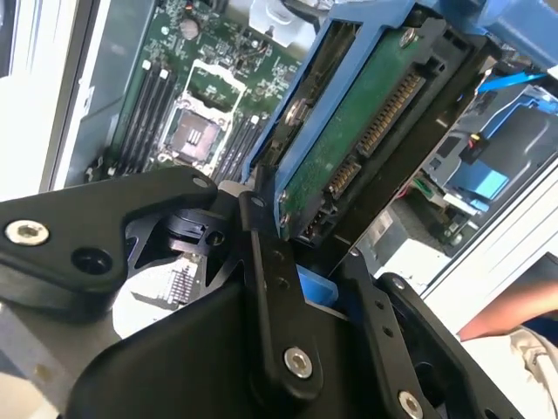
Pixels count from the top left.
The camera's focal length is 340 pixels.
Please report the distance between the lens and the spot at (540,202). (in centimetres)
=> 37.1 centimetres.
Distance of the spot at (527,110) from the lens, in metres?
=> 0.366 metres.
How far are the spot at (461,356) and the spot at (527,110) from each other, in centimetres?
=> 38.1 centimetres.
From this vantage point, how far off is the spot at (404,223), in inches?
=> 15.2 inches.
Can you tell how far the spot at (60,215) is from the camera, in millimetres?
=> 69 millimetres.
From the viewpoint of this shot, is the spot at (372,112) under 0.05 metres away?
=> No.
